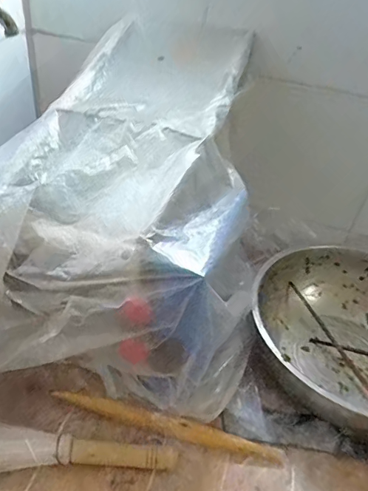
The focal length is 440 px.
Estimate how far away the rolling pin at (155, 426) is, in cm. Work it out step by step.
Edges: (50, 393), (285, 457)
True size: about 31.6 cm
Size in the image = sqrt((285 - 50)^2 + (457 - 393)^2) = 244 px
Distance from the camera = focal length * true size / size in the image = 440 * 31.6 / 244 = 57.0 cm
